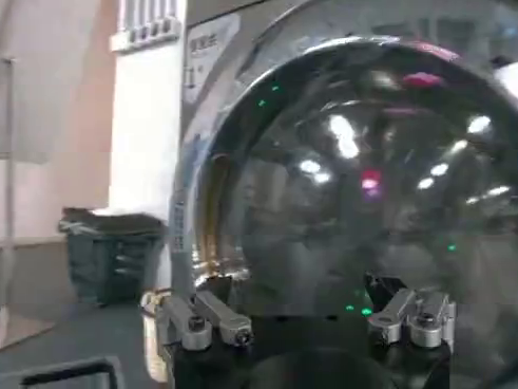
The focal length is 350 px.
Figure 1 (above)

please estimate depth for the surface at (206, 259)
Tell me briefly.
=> 504 mm, roughly.
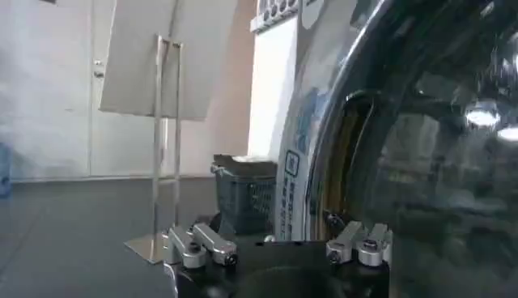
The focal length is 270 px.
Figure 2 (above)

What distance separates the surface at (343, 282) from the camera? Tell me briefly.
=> About 121 mm from the camera.
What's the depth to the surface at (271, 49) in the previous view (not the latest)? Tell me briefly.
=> About 442 mm from the camera.
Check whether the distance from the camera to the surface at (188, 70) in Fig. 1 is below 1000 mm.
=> yep
